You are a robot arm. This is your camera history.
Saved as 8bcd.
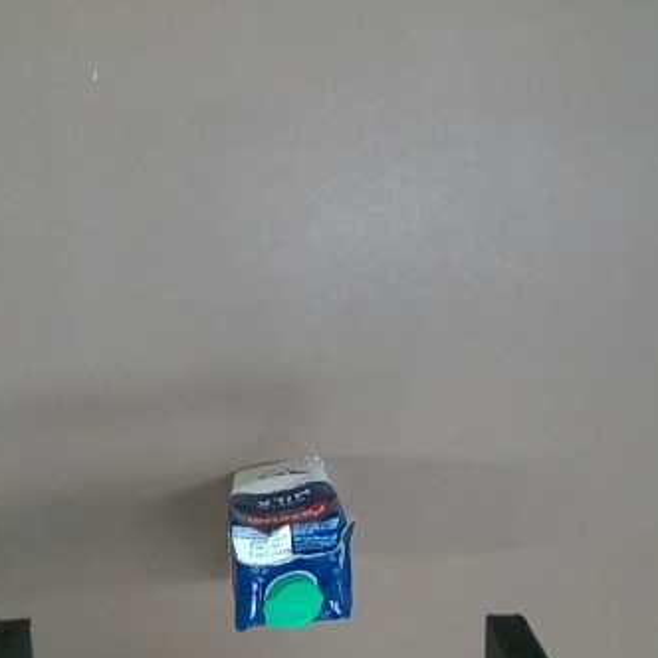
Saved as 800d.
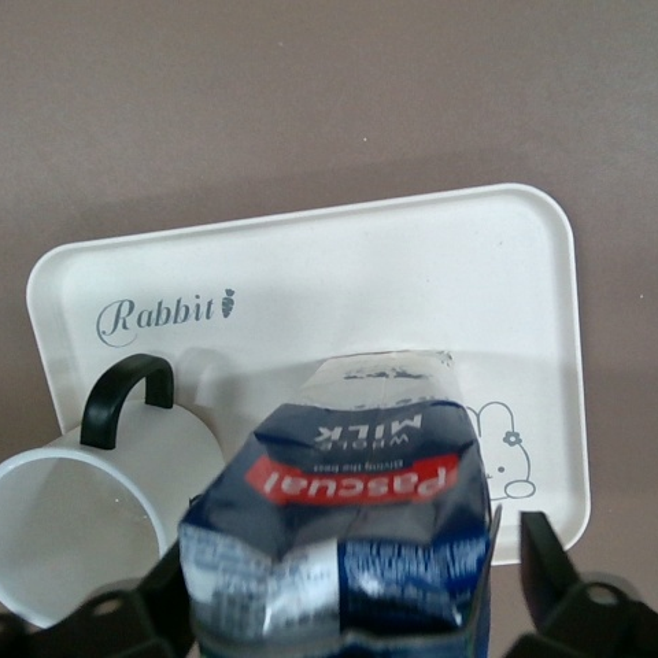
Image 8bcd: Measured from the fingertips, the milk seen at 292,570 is 0.282 metres away.
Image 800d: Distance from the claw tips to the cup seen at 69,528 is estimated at 0.217 metres.
